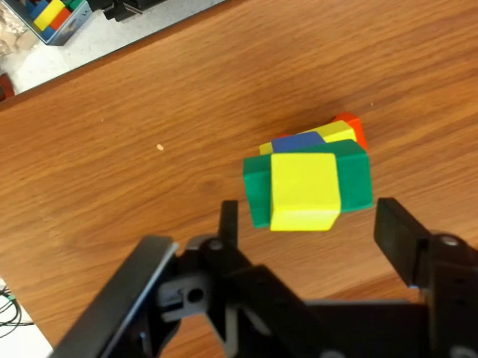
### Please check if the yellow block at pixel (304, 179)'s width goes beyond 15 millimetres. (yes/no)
Yes.

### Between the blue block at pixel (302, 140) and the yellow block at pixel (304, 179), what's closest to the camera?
The yellow block.

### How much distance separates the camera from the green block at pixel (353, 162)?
~170 millimetres.

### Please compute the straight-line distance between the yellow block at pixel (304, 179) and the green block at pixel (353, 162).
~25 millimetres.

